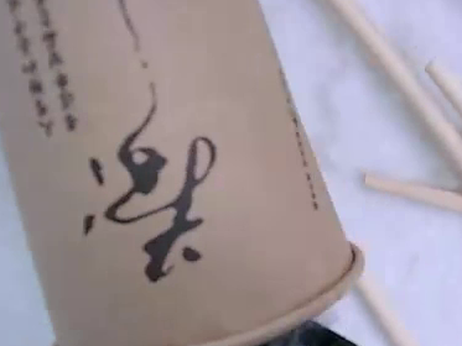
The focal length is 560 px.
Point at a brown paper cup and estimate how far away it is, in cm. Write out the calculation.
Position in the image: (186, 237)
Opposite edges: (8, 164), (289, 97)
Apparent span = sqrt((289 - 8)^2 + (164 - 97)^2) = 289 px
Real span ≈ 5.8 cm
Depth = focal length * real span / apparent span = 560 * 5.8 / 289 = 11.2 cm
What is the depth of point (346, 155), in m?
0.148
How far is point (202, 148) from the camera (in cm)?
10.5
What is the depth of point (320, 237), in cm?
12.1
